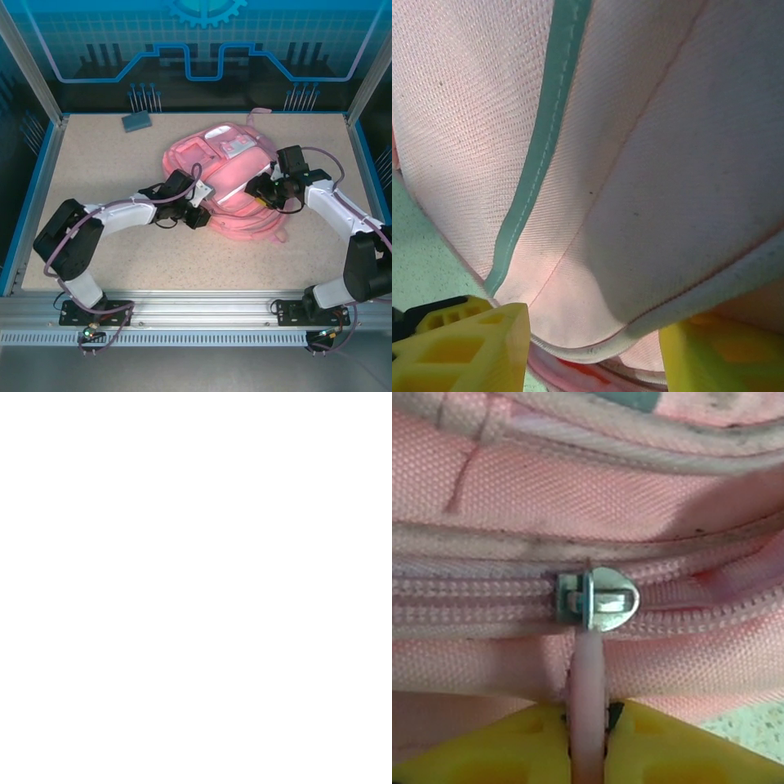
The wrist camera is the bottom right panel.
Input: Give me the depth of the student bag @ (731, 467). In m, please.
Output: 0.08 meters
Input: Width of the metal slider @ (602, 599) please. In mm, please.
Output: 13 millimeters
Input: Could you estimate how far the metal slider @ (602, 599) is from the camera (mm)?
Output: 82 millimeters
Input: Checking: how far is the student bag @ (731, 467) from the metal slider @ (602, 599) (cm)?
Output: 3 centimeters
